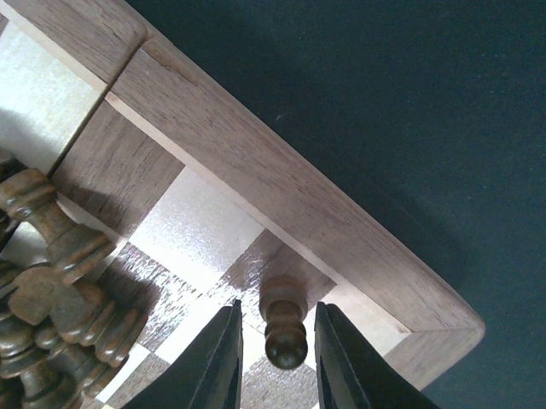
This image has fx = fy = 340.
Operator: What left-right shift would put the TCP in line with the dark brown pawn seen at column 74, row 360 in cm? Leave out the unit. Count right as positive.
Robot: -6.3
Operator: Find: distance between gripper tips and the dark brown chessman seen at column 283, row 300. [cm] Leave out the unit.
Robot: 0.6
